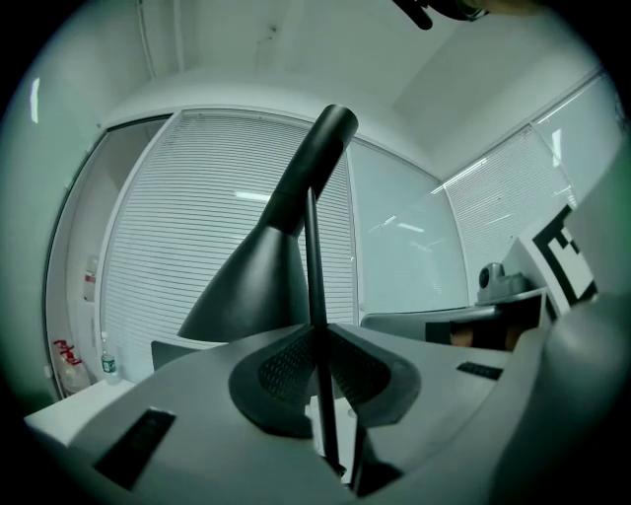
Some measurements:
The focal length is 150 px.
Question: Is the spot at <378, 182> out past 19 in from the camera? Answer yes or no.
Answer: Yes.

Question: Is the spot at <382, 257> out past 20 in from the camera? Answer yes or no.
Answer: Yes.

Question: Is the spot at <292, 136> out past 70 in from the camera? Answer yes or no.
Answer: No.

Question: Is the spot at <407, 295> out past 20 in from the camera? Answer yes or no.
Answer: Yes.

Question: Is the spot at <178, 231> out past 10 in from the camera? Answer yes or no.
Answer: Yes.

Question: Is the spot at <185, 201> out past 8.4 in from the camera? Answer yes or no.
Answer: Yes.

